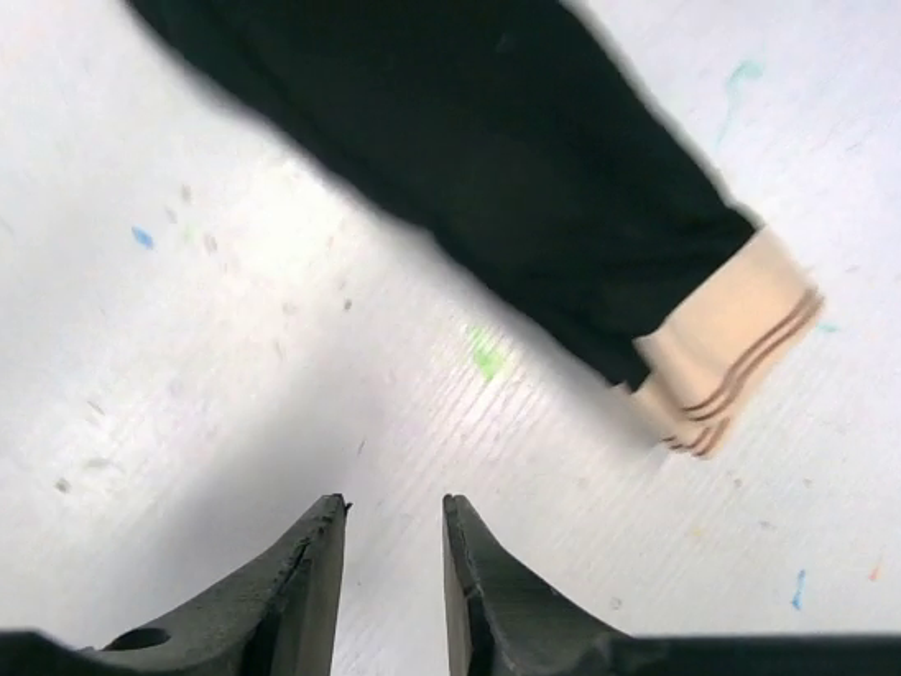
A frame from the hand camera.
(1) Give the along-axis distance from the fingertip plane to the black cloth at (480, 119).
1. 17.8 cm 2. 11.7 cm
Solution: 2
(2) Does the end effector need a leftward or rightward shift to align with the black cloth at (480, 119)?
1. left 2. right
Solution: 2
